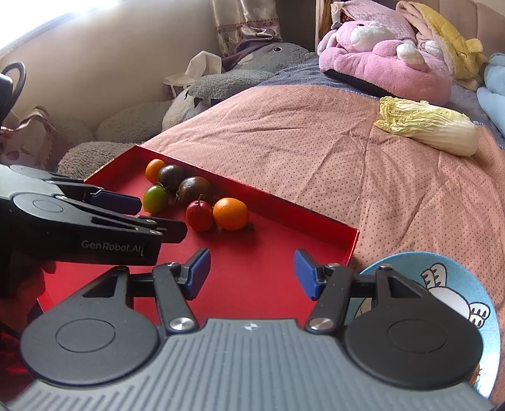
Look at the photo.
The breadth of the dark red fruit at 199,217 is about 2.8 cm.
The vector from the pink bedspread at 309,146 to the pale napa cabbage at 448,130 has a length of 25.3 cm.
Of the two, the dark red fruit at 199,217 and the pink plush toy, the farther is the pink plush toy.
